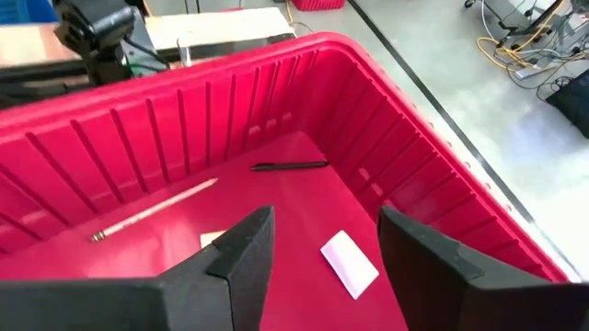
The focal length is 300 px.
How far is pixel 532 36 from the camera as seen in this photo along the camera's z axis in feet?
8.62

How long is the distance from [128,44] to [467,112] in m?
2.17

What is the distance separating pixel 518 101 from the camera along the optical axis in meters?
2.35

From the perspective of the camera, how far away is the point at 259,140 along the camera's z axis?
0.50 m

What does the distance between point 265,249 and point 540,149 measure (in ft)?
8.77

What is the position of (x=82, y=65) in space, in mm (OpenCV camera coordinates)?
(-363, -166, 489)

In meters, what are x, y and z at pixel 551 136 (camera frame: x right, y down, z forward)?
(1.902, -0.220, 2.229)

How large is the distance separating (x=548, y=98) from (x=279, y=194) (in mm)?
2901

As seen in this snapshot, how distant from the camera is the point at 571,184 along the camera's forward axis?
201.9cm

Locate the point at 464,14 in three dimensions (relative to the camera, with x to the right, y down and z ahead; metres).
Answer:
(1.582, -1.463, 2.845)

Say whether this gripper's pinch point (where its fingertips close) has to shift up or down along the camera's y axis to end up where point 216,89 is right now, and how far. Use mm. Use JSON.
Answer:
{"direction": "up", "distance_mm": 106}

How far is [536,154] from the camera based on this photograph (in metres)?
2.08

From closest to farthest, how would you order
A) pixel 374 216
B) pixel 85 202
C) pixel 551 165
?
pixel 85 202 → pixel 374 216 → pixel 551 165

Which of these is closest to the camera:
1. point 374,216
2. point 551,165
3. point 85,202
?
point 85,202

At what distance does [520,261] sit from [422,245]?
343 millimetres

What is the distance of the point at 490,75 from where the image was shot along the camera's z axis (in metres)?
2.42

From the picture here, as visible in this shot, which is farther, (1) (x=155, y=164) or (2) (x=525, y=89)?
(2) (x=525, y=89)

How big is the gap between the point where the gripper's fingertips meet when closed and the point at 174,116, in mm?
281

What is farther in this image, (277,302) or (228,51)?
(228,51)

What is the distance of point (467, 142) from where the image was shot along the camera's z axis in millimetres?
1936

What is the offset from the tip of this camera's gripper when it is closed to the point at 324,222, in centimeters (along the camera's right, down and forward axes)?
(2.9, 7.4, 37.7)

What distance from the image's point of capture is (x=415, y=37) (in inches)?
94.17

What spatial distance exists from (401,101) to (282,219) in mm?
246

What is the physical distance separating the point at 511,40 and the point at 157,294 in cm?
348.4

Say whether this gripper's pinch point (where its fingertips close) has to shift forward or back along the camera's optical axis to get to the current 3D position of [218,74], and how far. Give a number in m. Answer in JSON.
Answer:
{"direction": "forward", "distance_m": 0.221}

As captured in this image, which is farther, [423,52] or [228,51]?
[423,52]

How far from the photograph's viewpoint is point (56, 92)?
46.0 centimetres
